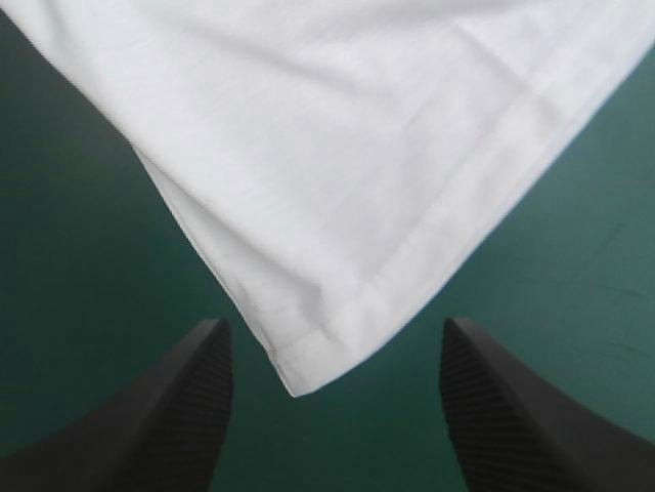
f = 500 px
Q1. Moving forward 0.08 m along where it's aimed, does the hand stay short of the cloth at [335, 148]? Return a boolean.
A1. True

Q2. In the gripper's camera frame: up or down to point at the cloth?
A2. up

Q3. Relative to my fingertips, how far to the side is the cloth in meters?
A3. right 0.002

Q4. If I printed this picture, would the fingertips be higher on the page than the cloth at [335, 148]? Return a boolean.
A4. False

